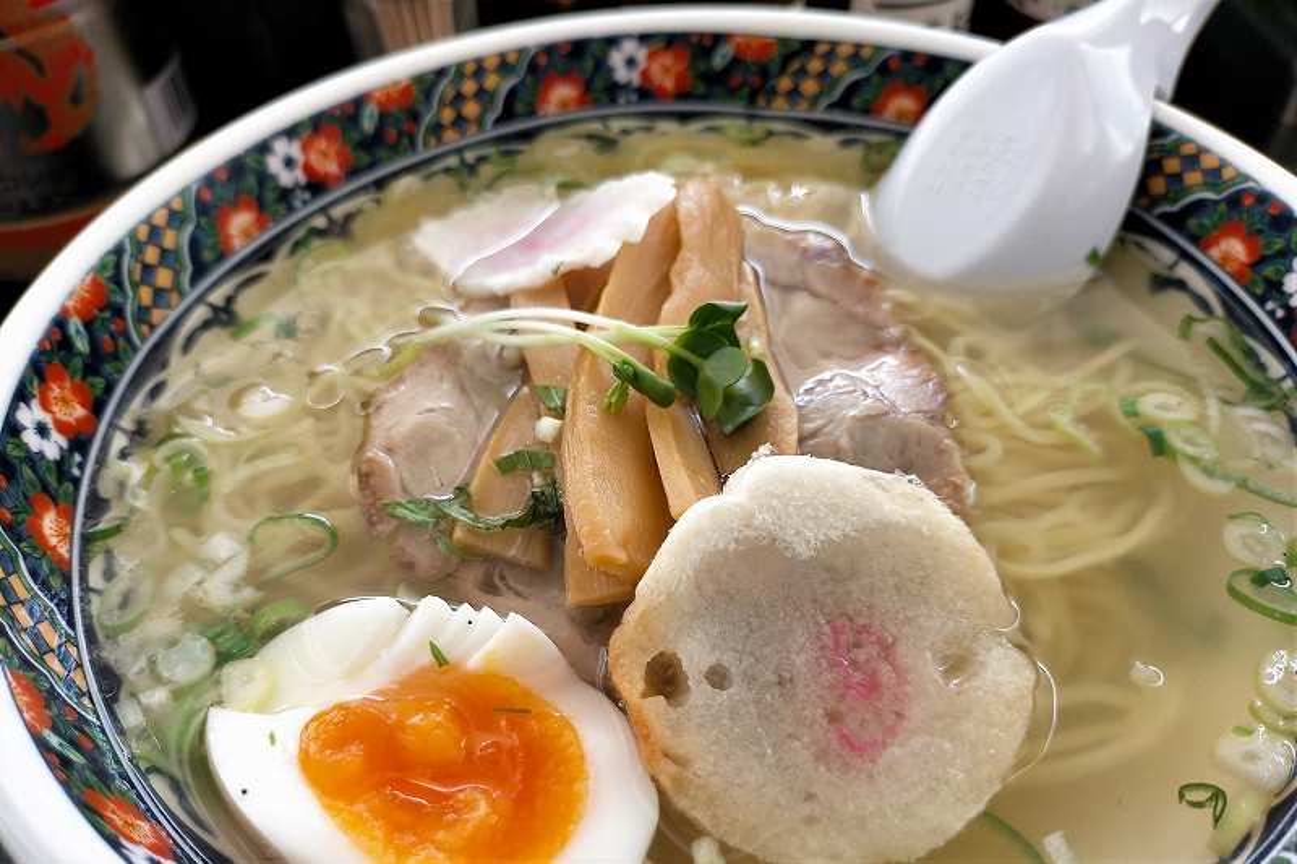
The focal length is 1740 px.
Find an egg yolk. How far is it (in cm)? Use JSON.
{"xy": [448, 769], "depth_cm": 20.1}
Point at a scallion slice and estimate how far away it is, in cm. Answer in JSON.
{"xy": [291, 543], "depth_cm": 23.9}
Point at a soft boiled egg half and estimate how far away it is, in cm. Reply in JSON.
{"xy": [427, 743], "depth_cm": 20.1}
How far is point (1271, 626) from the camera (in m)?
0.23
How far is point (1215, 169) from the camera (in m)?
0.26
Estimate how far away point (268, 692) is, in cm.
21.5
